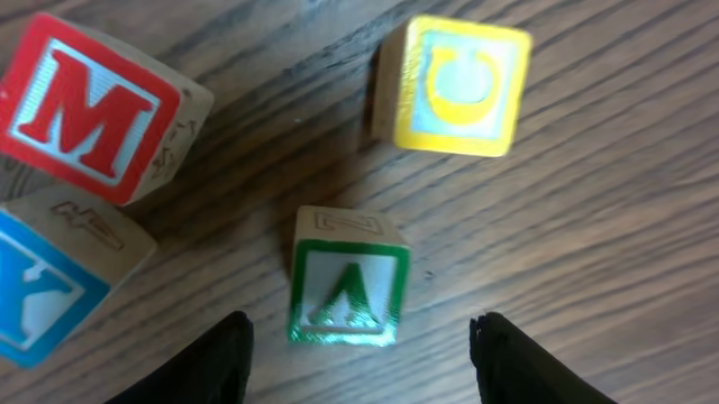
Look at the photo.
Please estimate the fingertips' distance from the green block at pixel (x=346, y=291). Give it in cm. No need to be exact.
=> 1
